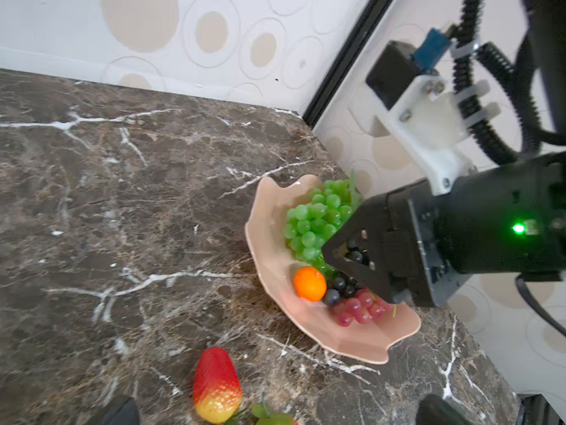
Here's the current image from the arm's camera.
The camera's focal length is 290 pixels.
### With two side-by-side cameras at this spot, which would have the smaller pixel offset between views: the red strawberry at 218,391 or the orange at 309,280?
Options: the red strawberry | the orange
the orange

### First claim: the red strawberry at 218,391 is not nearer the camera than the orange at 309,280. Second claim: the orange at 309,280 is not nearer the camera than the red strawberry at 218,391. Which is mistaken, the second claim or the first claim?
Options: the first claim | the second claim
the first claim

### In image coordinates where x increases rightward, what sign, positive or negative, does the horizontal displacement from the orange at 309,280 to the red strawberry at 218,391 have?
Options: positive | negative
negative

### Reading this photo left to right like a line of text, which comes first, the orange at 309,280 or the red strawberry at 218,391?
Options: the red strawberry | the orange
the red strawberry

